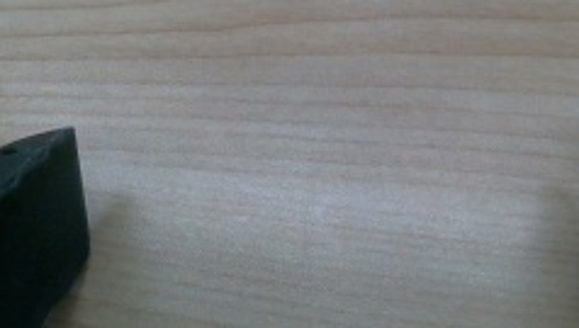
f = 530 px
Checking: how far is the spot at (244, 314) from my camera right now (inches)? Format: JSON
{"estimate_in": 3.7}
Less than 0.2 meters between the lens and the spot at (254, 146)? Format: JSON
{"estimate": true}
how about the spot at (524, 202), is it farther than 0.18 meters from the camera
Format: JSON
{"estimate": false}
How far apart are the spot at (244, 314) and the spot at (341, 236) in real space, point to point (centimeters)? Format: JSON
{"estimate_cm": 2.2}
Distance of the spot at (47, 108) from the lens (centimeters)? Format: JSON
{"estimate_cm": 11.0}
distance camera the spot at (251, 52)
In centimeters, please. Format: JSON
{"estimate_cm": 11.4}
